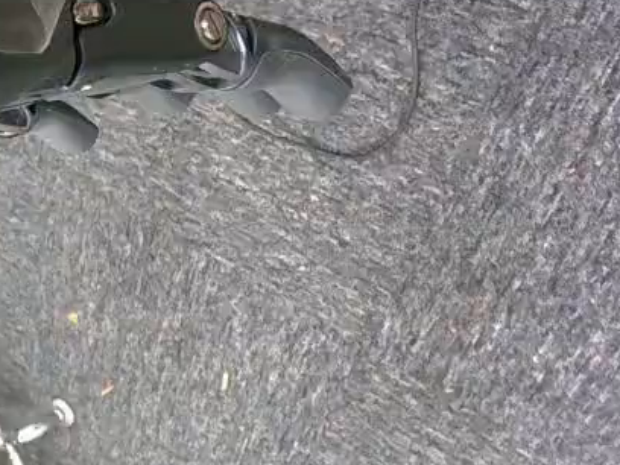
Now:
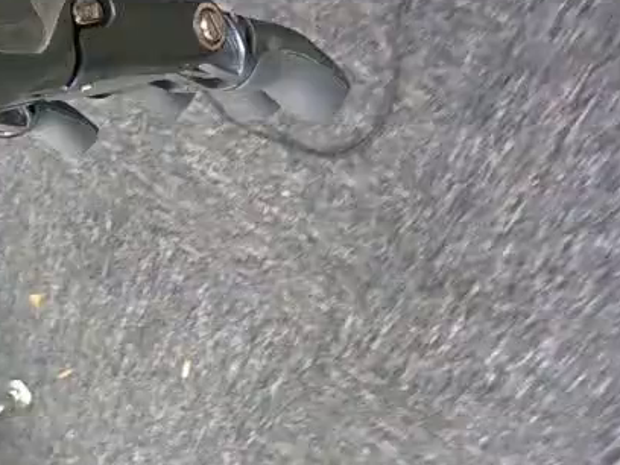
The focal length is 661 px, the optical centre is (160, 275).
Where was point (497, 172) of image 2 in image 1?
[531, 162]
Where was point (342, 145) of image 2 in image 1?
[368, 145]
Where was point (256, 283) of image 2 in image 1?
[290, 290]
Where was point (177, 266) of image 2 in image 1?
[210, 277]
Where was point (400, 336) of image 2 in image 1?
[440, 338]
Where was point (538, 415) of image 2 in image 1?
[593, 414]
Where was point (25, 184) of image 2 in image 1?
[58, 204]
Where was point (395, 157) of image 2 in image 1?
[423, 154]
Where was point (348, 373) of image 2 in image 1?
[390, 378]
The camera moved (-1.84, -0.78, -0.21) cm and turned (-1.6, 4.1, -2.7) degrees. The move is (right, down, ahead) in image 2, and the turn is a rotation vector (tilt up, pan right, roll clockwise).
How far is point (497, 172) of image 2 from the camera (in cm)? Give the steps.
Match in image 1: (531, 162)
Lens distortion: small
Corrected for the turn = (531, 162) rotated by (1.6, -4.1, 2.7) degrees = (478, 163)
Shift in x = 478 - 497 = -19 px
Pixels from centre = 478 - 160 = 318 px
Depth = (focal length * move right - pixels from centre * move ahead) / shift = (661 * (-1.84) - 318 * (-0.21)) / (-19) = (-1216.24 - (-66.78)) / (-19) = -1149.46 / (-19) = 60.5 cm
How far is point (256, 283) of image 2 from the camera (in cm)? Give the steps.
Match in image 1: (290, 290)
Lens distortion: small
Corrected for the turn = (290, 290) rotated by (1.6, -4.1, 2.7) degrees = (241, 276)
Shift in x = 241 - 256 = -15 px
Pixels from centre = 241 - 160 = 81 px
Depth = (focal length * move right - pixels from centre * move ahead) / shift = (661 * (-1.84) - 81 * (-0.21)) / (-15) = (-1216.24 - (-17.01)) / (-15) = -1199.23 / (-15) = 79.9 cm
